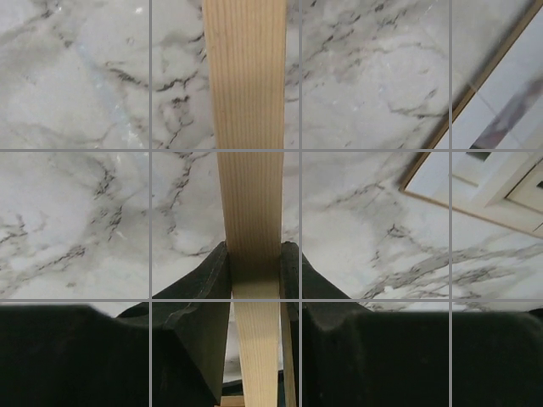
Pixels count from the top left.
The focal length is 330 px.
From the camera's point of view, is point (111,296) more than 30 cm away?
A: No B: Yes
A
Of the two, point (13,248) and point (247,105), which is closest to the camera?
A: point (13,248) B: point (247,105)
B
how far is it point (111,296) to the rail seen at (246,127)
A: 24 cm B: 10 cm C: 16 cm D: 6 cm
C
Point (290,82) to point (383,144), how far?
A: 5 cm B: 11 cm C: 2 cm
A
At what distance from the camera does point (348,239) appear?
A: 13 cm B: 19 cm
B
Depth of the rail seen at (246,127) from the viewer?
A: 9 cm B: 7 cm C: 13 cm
A
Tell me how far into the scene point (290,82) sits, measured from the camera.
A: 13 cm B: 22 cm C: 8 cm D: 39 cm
A
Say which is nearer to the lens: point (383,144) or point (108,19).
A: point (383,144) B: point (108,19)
B
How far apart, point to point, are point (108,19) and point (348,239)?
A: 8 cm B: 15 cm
B
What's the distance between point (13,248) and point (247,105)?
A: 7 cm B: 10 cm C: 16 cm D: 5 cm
C
